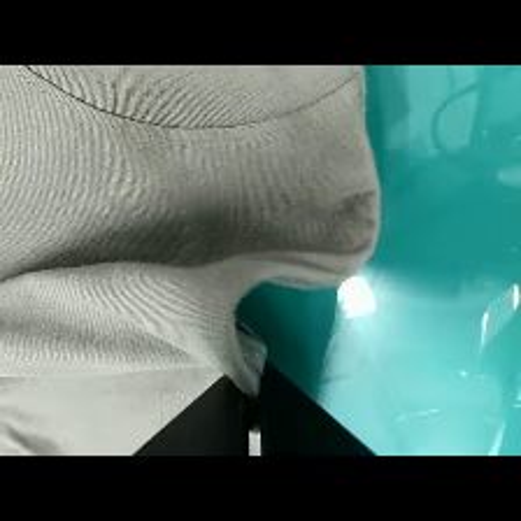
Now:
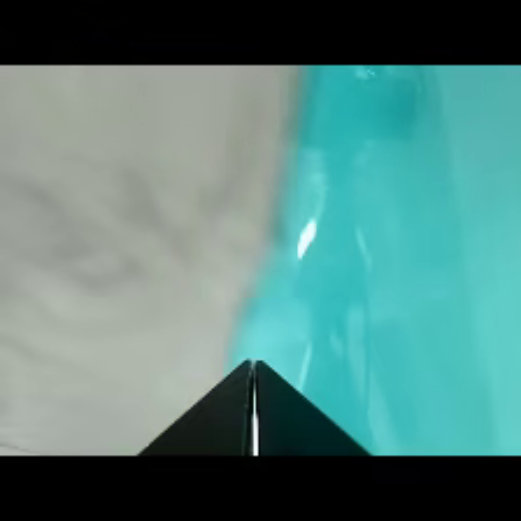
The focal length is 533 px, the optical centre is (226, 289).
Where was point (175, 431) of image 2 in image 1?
on the gripper
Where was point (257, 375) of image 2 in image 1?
on the gripper
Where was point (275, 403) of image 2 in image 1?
on the gripper
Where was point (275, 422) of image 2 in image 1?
on the gripper
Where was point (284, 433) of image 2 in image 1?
on the gripper
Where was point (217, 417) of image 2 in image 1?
on the gripper
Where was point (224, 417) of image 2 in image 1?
on the gripper
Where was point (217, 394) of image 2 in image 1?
on the gripper
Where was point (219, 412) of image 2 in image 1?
on the gripper
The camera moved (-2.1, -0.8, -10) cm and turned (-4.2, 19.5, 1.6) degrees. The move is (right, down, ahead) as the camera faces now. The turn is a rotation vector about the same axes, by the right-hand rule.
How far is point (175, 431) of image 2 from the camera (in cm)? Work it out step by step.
Match in image 1: it moves with the camera, so can't triangulate
Depth ≈ 11.6 cm
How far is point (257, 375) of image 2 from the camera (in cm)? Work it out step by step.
Match in image 1: it moves with the camera, so can't triangulate
Depth ≈ 15.2 cm
